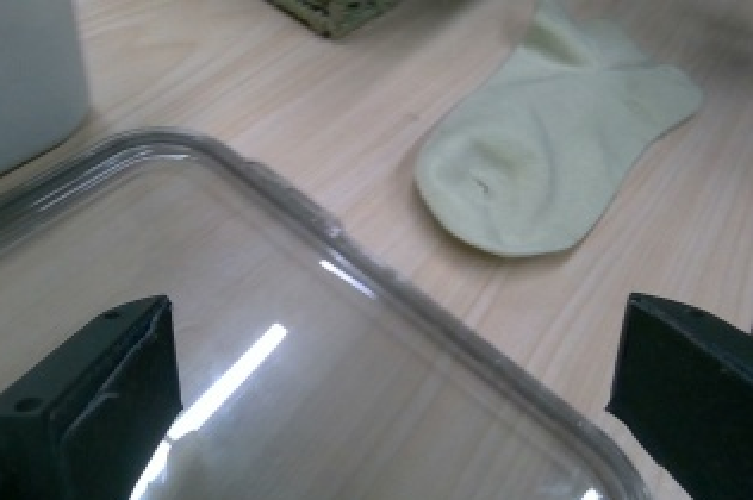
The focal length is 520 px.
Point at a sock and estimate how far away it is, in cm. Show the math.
Location: (530, 153)
Edge pixels: (486, 86), (614, 193)
Size in pixels = √((614 - 486)² + (193 - 86)²) = 167 px
True size ≈ 7.2 cm
Distance from the camera = focal length · true size / size in pixels = 520 · 7.2 / 167 = 22.4 cm
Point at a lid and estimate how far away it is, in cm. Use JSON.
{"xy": [368, 448], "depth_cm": 13.6}
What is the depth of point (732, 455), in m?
0.069
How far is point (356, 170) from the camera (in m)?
0.190
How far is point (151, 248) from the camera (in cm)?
15.5
